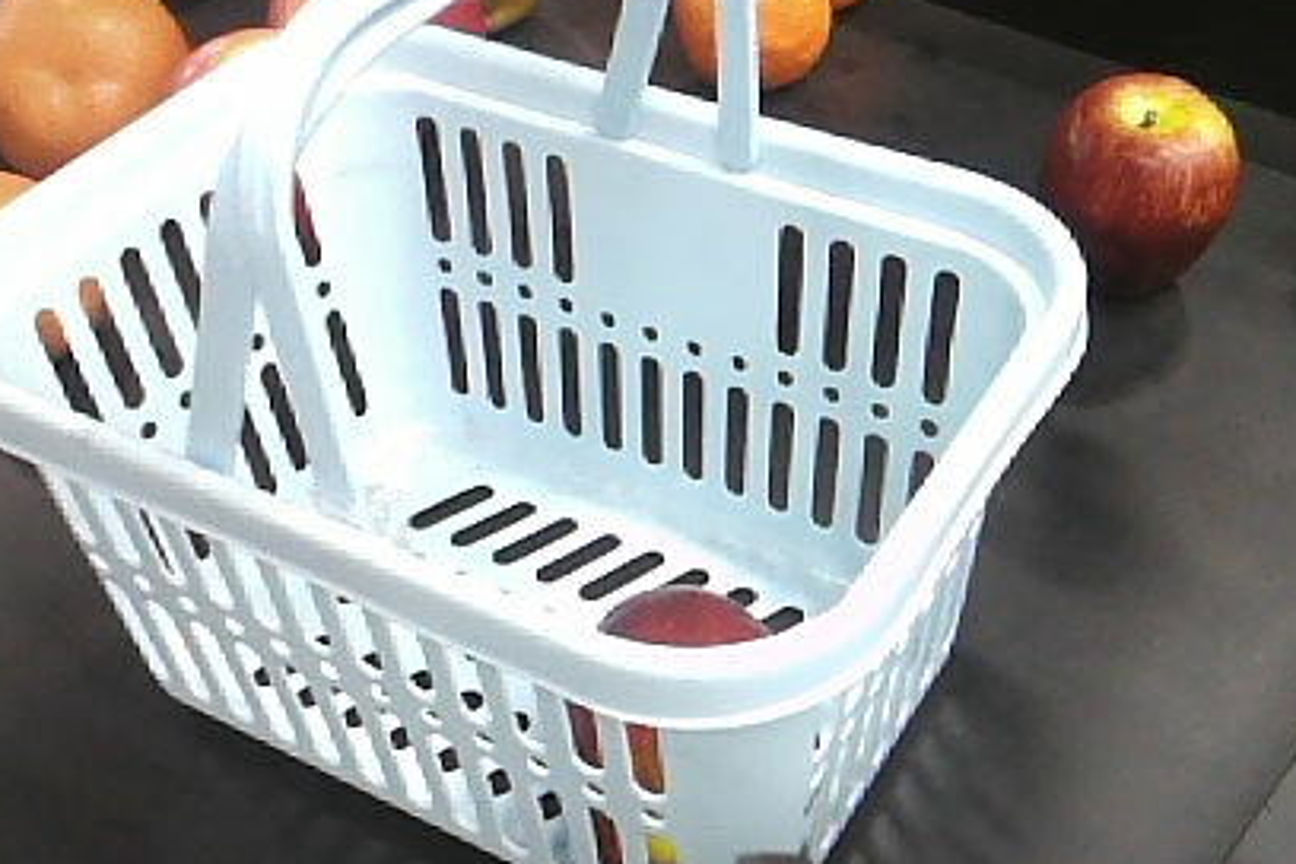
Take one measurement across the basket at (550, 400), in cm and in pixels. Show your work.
Real size ≈ 24.1 cm
Endpoints: (210, 713), (837, 138)
Apparent size = √((837 − 210)² + (713 − 138)²) = 851 px
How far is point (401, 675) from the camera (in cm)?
37.9
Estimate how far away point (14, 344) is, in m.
0.41
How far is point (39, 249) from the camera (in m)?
0.42
